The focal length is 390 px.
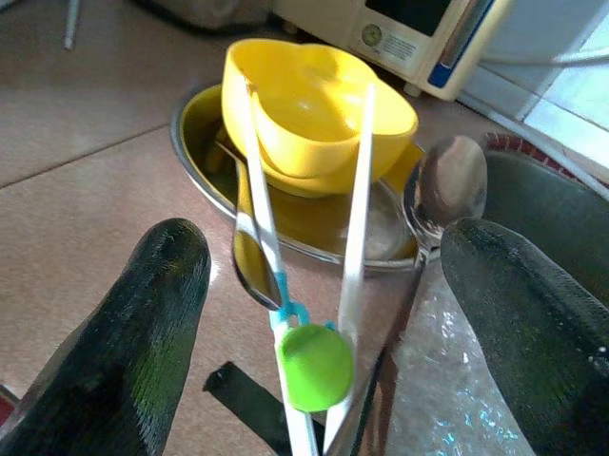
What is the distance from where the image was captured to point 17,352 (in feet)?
0.403

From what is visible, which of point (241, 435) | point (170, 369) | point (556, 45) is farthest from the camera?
point (556, 45)

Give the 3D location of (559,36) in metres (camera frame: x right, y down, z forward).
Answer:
(0.294, -0.222, 0.446)

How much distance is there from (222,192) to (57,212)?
0.070 meters

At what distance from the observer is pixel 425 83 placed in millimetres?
379

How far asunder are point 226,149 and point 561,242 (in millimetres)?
444

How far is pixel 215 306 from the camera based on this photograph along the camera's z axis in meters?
0.157

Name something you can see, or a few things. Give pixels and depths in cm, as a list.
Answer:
- green knob [314,366]: 12.8 cm

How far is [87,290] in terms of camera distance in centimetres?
14.5

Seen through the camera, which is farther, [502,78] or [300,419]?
[502,78]

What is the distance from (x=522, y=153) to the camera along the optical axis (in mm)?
445

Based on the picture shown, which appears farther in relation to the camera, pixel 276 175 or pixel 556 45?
pixel 556 45

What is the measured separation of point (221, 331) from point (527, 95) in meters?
0.506

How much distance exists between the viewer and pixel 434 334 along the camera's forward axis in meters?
0.150

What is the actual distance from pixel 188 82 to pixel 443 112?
27.8cm

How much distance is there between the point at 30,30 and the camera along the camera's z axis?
0.258m

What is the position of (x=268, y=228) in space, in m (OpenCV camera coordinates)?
(-0.015, 0.001, 0.150)

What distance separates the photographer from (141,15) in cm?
33.6
